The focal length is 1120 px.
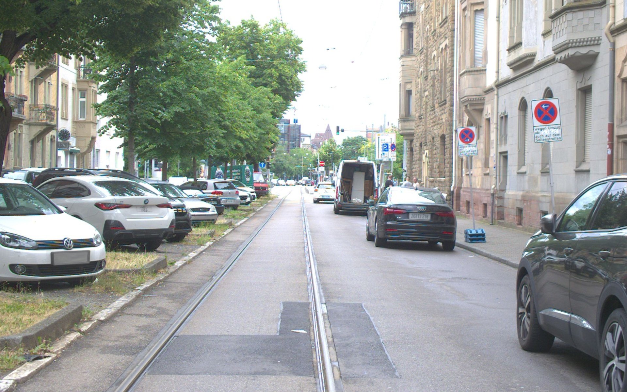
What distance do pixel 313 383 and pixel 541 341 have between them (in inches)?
96.9

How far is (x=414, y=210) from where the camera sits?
25.4 meters

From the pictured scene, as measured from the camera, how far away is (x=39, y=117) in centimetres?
6339

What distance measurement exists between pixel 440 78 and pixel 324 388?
48.3m

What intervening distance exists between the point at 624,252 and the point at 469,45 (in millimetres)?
40220

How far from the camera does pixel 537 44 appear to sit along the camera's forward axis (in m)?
31.7

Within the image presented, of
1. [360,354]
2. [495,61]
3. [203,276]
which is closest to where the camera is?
[360,354]

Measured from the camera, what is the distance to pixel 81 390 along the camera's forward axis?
791cm

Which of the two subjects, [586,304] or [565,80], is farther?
[565,80]

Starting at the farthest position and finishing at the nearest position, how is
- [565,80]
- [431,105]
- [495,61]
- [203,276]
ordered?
1. [431,105]
2. [495,61]
3. [565,80]
4. [203,276]

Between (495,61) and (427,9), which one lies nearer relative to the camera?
(495,61)

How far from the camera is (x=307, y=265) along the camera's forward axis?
19661 mm

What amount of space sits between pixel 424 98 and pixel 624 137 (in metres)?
41.5

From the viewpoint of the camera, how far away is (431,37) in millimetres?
62181

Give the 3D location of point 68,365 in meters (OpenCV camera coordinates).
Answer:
(-1.92, 1.36, 8.84)

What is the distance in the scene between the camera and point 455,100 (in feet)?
161

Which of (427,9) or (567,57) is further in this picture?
(427,9)

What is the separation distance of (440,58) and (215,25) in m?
21.5

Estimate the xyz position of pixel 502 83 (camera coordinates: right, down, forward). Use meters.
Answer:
(6.34, -3.58, 37.17)

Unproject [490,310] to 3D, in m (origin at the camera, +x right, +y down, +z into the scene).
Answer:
(2.12, 1.40, 13.30)

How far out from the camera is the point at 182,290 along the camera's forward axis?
582 inches

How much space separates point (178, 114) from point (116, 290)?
20540 millimetres

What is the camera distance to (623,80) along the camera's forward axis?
2352 cm
